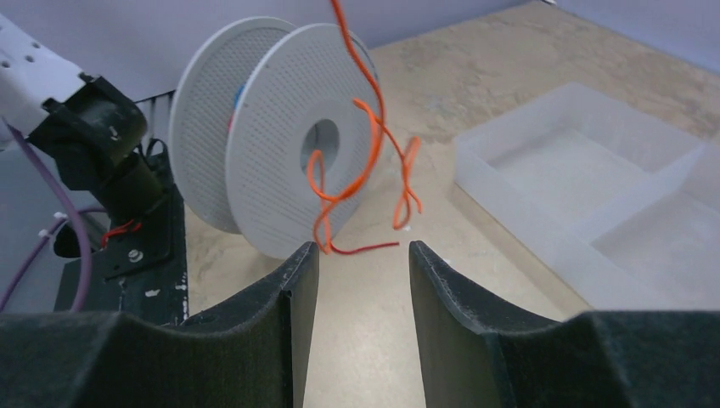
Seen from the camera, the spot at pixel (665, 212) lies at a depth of 13.6 in.
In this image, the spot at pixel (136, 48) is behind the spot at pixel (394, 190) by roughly 6.7 in.
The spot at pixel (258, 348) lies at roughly 2.6 in from the camera.
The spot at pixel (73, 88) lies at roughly 12.9 in from the camera.
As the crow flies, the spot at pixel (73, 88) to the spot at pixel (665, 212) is 22.0 in.
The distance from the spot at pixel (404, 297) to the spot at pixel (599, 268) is 6.0 in.
